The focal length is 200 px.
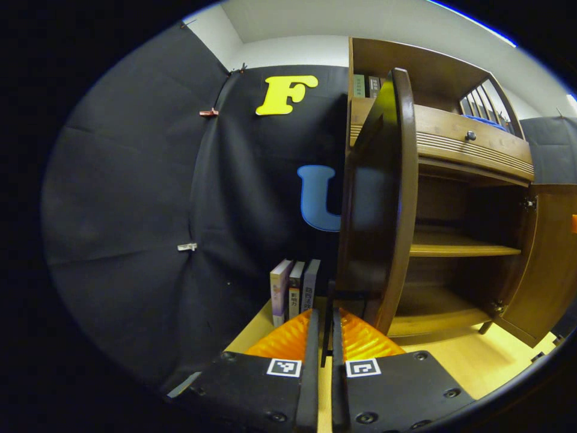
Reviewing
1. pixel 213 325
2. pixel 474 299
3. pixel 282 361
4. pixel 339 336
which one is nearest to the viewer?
pixel 282 361

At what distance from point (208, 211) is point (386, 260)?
2.880ft

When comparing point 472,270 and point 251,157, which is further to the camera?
point 251,157

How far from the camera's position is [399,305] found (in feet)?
1.711

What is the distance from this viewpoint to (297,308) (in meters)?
0.543

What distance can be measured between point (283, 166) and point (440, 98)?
88.3 centimetres

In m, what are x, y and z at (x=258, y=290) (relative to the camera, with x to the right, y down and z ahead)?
(-0.167, 0.420, 0.901)

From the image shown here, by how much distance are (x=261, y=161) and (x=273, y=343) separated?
833 millimetres

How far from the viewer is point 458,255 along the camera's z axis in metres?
0.296

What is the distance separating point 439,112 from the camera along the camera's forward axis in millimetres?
276

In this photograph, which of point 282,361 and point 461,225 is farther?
point 461,225

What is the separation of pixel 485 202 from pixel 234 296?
1.259 metres

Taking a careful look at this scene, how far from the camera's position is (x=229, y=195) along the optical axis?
86.2 centimetres

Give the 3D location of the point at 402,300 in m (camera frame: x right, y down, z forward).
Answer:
(0.406, 0.355, 0.550)

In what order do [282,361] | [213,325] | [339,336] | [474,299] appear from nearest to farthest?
[282,361]
[339,336]
[474,299]
[213,325]

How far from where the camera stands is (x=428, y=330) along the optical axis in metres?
0.348

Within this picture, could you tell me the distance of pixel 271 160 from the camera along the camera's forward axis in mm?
821

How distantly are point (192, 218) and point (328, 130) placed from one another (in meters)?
0.755

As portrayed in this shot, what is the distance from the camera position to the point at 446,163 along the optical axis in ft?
0.952

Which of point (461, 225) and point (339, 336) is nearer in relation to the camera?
point (339, 336)

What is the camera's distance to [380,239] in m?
0.125

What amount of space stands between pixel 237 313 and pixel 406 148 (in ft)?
3.716

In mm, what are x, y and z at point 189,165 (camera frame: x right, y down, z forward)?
(-458, -258, 759)
